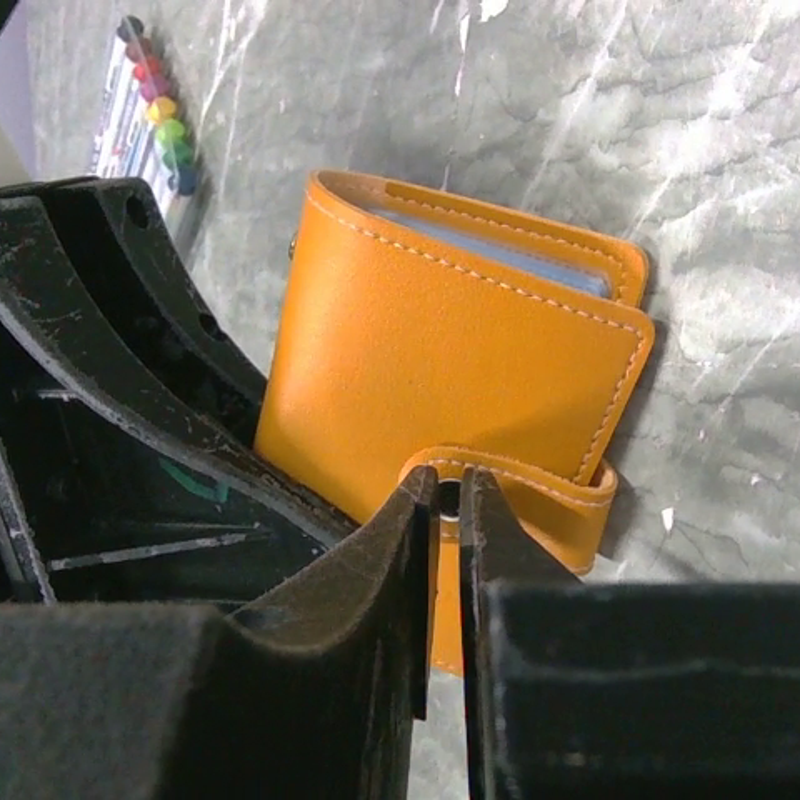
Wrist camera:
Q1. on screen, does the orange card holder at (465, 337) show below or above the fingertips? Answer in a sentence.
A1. In the shot, the orange card holder at (465, 337) is above the fingertips.

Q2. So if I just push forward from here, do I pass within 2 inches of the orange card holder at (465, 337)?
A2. yes

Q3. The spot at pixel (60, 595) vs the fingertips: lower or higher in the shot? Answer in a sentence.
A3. The spot at pixel (60, 595) is lower in the shot.

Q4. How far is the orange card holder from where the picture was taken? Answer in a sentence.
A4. The orange card holder sits about 6 inches away.

